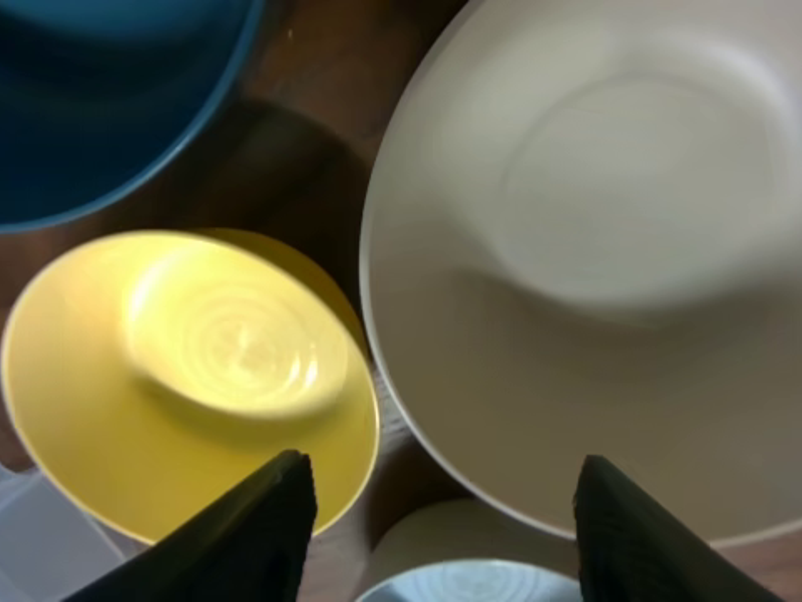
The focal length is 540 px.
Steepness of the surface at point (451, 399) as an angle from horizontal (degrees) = 72
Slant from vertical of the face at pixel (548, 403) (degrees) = 21
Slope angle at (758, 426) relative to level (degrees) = 72
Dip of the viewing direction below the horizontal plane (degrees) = 68
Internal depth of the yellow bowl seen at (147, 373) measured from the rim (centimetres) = 4
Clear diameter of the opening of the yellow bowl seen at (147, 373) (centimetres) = 11
